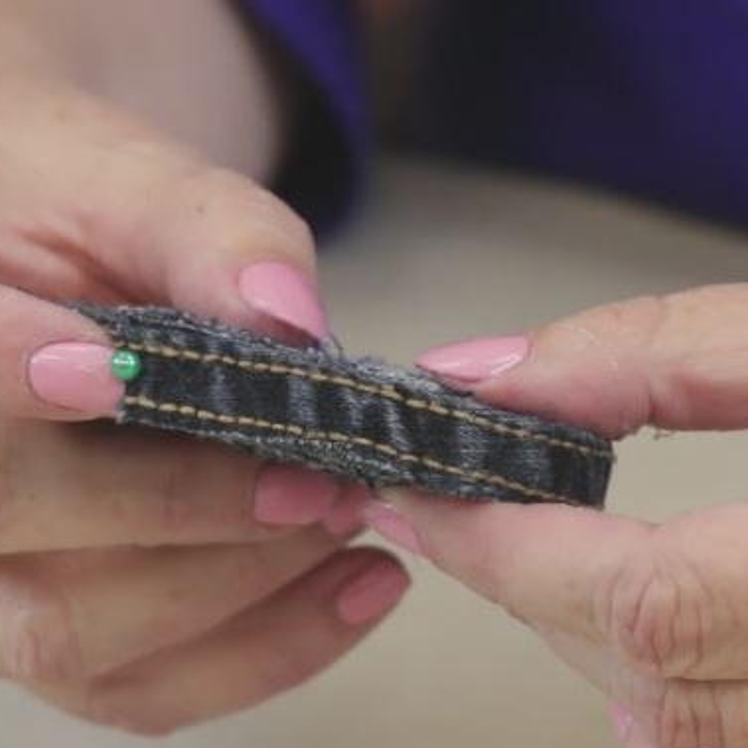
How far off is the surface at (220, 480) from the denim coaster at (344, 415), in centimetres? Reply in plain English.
distance from the denim coaster at (344, 415) to the surface at (220, 480) is roughly 4.4 centimetres
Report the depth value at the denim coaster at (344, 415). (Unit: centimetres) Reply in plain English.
From the viewpoint of this photo, the denim coaster at (344, 415) is 33.3 centimetres away.
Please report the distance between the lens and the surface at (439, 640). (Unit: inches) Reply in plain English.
Looking through the camera, the surface at (439, 640) is about 16.9 inches away.
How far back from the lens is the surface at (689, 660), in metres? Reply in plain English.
The estimated depth of the surface at (689, 660) from the camera is 0.336 metres.
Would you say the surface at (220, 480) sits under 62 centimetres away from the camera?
yes
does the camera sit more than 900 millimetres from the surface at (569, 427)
no
